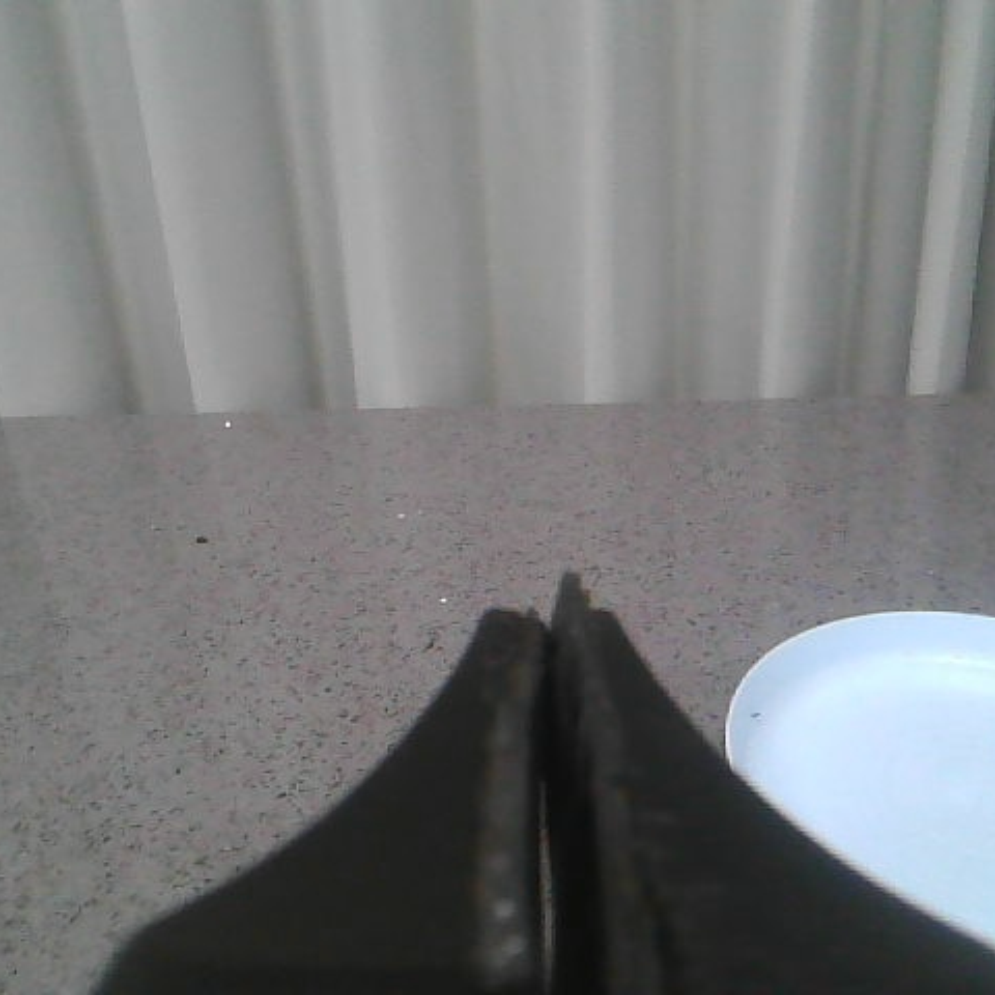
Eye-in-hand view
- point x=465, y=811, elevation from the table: 21.7 cm.
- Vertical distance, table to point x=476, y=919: 22.0 cm.
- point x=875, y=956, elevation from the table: 21.9 cm.
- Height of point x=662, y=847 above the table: 21.6 cm.
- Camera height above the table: 27.0 cm.
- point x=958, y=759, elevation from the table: 0.0 cm.
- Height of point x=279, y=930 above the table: 22.2 cm.
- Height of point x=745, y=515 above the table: 0.0 cm.
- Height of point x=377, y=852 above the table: 21.9 cm.
